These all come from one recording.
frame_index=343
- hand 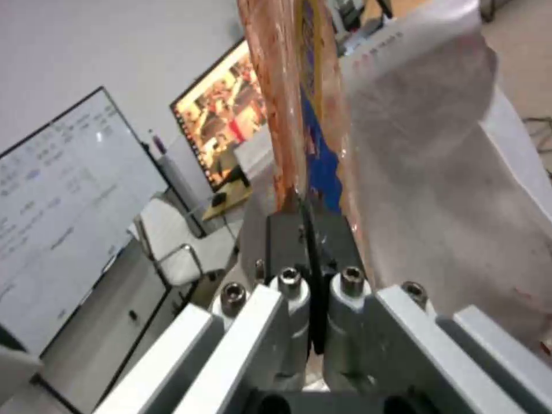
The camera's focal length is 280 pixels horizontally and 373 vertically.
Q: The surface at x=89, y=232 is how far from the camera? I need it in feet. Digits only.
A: 7.9
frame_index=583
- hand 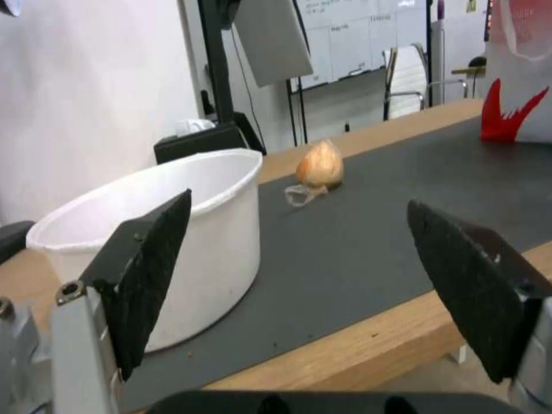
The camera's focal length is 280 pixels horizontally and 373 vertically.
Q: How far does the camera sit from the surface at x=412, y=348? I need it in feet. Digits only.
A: 0.7
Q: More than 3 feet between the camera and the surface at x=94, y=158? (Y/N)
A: N.
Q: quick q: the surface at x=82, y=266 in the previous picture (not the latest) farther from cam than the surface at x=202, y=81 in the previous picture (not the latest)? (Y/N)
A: Y.
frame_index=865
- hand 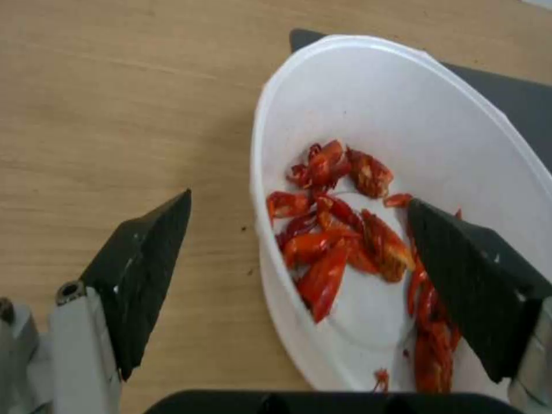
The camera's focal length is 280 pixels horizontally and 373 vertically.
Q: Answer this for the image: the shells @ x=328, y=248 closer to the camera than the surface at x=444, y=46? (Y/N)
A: Y.
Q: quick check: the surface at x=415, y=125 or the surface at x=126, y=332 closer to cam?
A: surface at x=126, y=332
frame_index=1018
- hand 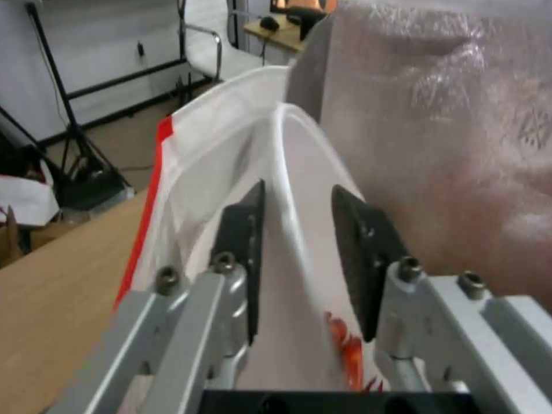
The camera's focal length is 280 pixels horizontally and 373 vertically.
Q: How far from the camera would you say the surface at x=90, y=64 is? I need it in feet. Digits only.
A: 7.6
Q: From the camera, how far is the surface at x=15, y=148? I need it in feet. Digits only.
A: 6.4
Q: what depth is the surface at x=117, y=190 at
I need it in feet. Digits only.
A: 5.6
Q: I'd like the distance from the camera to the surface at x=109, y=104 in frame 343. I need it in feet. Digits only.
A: 9.4
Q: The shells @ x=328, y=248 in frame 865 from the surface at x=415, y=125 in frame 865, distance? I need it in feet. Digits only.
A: 0.4
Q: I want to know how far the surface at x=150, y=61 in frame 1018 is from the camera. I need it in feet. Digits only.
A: 8.7
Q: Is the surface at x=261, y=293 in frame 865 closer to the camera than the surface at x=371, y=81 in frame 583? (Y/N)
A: Y.
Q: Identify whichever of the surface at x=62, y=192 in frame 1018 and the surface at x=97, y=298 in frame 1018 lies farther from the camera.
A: surface at x=62, y=192 in frame 1018
